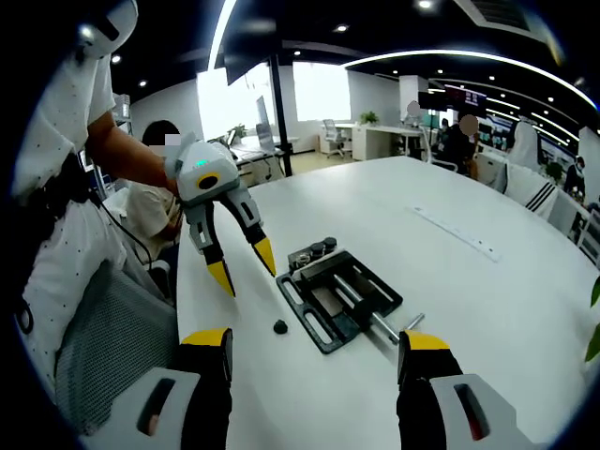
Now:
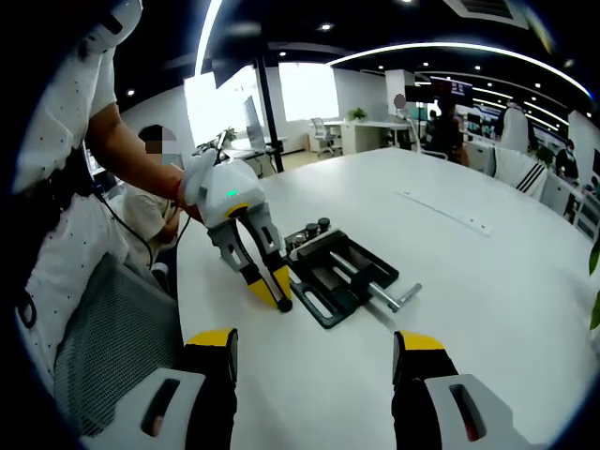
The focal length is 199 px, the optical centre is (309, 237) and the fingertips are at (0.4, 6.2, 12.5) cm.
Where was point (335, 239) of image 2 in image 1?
[340, 261]
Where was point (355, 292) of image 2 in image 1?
[357, 322]
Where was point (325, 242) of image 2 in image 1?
[330, 264]
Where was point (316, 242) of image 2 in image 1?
[320, 263]
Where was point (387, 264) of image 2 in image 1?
[391, 289]
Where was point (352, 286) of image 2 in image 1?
[354, 313]
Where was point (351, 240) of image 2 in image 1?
[356, 260]
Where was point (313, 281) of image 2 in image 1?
[315, 304]
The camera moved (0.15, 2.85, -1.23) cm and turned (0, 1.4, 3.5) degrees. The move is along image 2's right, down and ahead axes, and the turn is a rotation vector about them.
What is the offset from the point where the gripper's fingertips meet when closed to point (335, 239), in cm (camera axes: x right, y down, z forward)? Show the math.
In image 1: (340, 261)
Lens distortion: small
With the camera's turn undone = (340, 261) rotated by (0, -1.4, -3.5) degrees = (336, 259)
Parallax in y = 259 - 239 = 20 px
Pixels from centre = 259 - 237 = 22 px
Depth = (focal length * move down - pixels from centre * move ahead) / parallax = (199 * 2.85 - 22 * (-1.23)) / 20 = (567.15 - (-27.06)) / 20 = 594.21 / 20 = 29.7 cm
Right of the camera = (x - centre x) * depth / focal length = (335 - 309) * 29.7 / 199 = 3.9 cm
Down from the camera = (y - centre y) * depth / focal length = (239 - 237) * 29.7 / 199 = 0.3 cm
From the fingertips = (right, down, depth) - fingertips = (3.9, 0.3, 29.7) - (0.4, 6.2, 12.5) = (3.5, -5.9, 17.2) cm
Would the fingertips close on that exact spot? no
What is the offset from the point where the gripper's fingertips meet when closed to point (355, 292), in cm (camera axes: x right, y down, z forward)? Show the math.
In image 1: (357, 322)
Lens distortion: too large to triangulate
Depth ≈ 23.4 cm
Right of the camera ≈ 5.7 cm
Down from the camera ≈ 6.9 cm
From the fingertips = (right, down, depth) - fingertips = (5.7, 6.9, 23.4) - (0.4, 6.2, 12.5) = (5.3, 0.7, 10.9) cm
Would the fingertips close on that exact spot? no
